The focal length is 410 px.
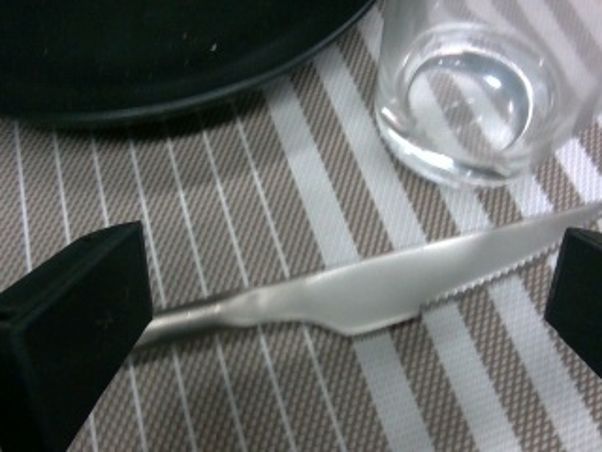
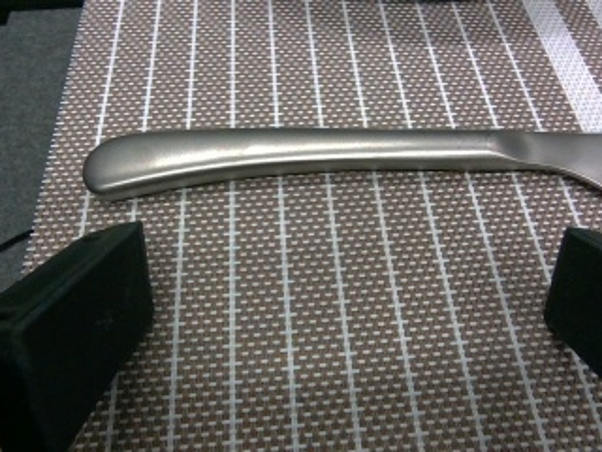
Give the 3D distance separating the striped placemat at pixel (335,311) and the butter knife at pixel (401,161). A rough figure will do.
I'd say 4 centimeters.
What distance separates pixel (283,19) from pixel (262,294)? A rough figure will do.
Best guess: 10 centimeters.
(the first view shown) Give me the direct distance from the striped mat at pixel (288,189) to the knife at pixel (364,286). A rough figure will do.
roughly 4 centimeters
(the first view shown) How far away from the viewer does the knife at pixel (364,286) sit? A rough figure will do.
12 centimeters.
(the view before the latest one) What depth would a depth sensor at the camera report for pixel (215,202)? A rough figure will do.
14 centimeters, roughly.
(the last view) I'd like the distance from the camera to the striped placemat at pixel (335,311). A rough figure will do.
The striped placemat at pixel (335,311) sits about 10 centimeters away.
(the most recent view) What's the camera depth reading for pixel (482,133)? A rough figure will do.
The camera is 11 centimeters from pixel (482,133).
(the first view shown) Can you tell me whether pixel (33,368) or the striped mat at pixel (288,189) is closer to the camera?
Pixel (33,368), I think.
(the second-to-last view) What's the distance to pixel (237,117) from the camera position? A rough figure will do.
It's 15 centimeters away.
